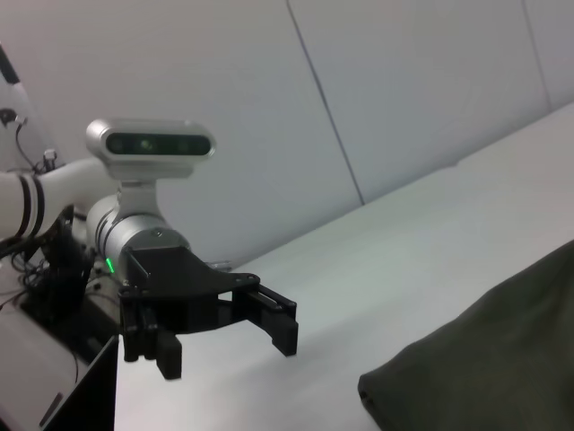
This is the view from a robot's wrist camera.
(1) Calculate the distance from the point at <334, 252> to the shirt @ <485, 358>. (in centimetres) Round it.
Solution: 36 cm.
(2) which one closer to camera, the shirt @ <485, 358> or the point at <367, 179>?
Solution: The shirt @ <485, 358>.
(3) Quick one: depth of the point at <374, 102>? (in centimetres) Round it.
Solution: 89 cm.
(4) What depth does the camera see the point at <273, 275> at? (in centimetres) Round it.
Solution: 79 cm.
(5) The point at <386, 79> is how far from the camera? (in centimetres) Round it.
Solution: 88 cm.
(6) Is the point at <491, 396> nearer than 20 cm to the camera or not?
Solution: No.
